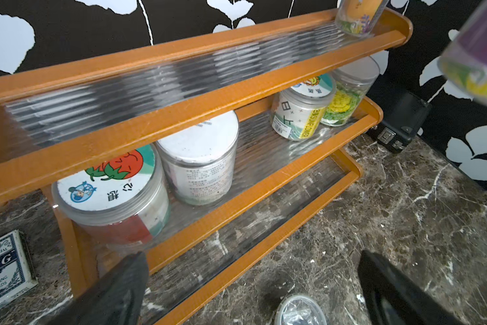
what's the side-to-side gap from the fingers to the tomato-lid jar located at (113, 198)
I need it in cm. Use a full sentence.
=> The left-right offset of the tomato-lid jar located at (113, 198) with respect to the end effector is 11.3 cm to the left.
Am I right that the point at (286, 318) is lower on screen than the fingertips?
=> Yes.
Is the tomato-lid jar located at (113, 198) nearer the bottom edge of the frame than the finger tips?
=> No.
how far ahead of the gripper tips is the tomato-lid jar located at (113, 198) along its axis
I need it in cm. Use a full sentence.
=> Looking down the gripper's axis, the fingertips are behind the tomato-lid jar located at (113, 198) by 7.6 cm.
